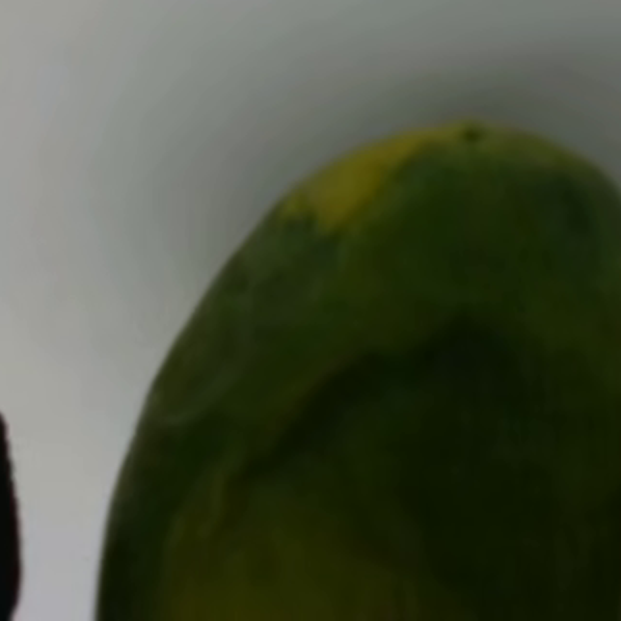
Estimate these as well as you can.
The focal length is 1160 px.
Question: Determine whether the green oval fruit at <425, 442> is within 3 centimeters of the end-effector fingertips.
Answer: yes

